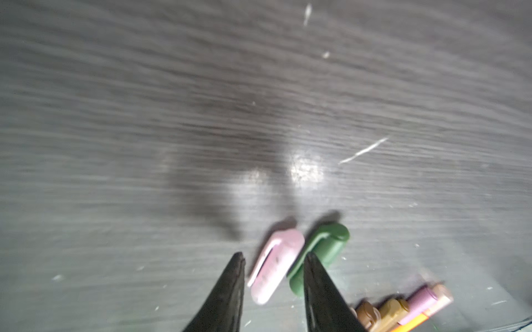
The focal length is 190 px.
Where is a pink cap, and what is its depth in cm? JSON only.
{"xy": [283, 247], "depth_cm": 9.7}
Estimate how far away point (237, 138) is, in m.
0.071
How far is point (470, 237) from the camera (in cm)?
15.5
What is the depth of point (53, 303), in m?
0.103
